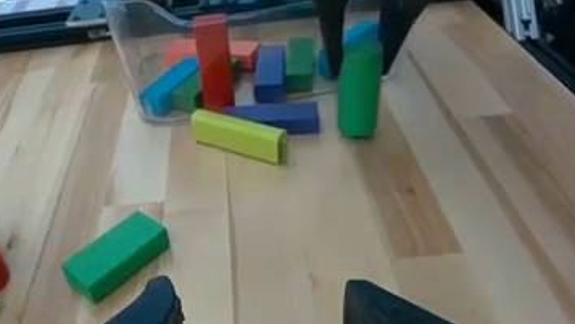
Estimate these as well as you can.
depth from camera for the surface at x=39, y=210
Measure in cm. 34.7
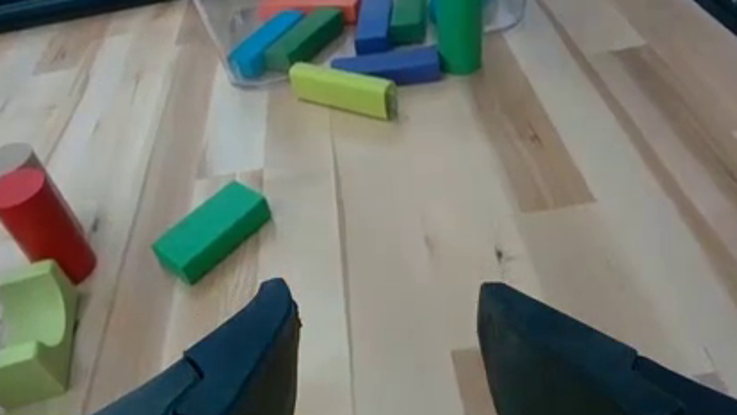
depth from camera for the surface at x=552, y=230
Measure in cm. 29.0
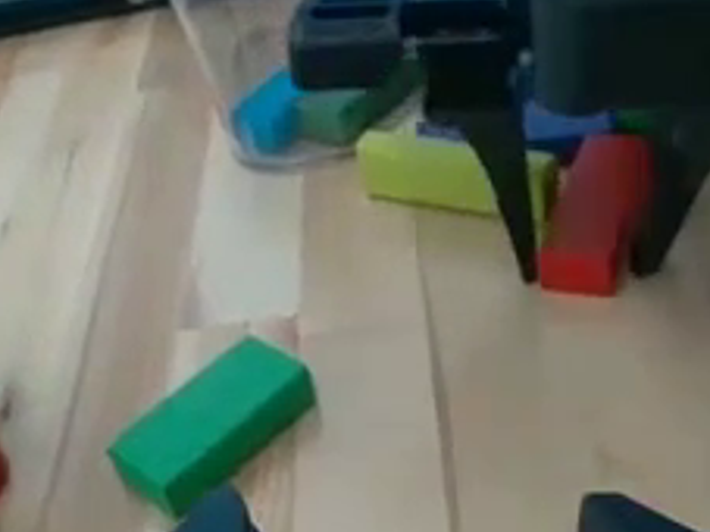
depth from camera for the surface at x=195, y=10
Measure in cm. 39.3
